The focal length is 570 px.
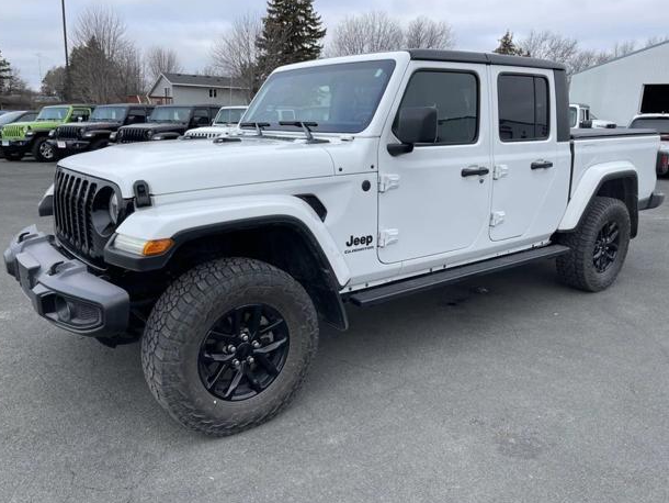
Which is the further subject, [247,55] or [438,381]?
[247,55]

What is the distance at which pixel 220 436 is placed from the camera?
294 cm

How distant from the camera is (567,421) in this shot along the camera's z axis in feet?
10.2

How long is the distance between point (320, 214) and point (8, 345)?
250 centimetres

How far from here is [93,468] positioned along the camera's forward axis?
268 centimetres

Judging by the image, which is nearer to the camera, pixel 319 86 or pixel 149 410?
pixel 149 410

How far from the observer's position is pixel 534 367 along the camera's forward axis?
3772 mm

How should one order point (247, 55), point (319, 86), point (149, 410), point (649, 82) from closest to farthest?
point (149, 410) < point (319, 86) < point (649, 82) < point (247, 55)

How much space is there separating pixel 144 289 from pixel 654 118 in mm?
15267

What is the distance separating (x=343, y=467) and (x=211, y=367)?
849 millimetres

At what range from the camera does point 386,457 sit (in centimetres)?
278

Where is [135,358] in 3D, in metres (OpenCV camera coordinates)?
(-1.34, 0.72, 3.84)

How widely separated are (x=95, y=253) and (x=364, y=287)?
1554mm

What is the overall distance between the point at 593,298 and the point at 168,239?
13.5 ft

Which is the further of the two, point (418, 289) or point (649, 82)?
point (649, 82)

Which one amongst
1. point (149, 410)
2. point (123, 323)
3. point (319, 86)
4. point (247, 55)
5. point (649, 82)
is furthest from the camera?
point (247, 55)

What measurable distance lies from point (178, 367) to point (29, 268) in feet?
3.34

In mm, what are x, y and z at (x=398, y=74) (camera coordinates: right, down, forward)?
(391, -1080, 3477)

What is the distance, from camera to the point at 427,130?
3.17m

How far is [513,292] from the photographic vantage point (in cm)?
536

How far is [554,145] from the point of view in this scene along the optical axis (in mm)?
4535

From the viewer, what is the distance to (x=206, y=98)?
59.4 metres

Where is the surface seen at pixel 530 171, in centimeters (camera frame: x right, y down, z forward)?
(149, -60, 433)
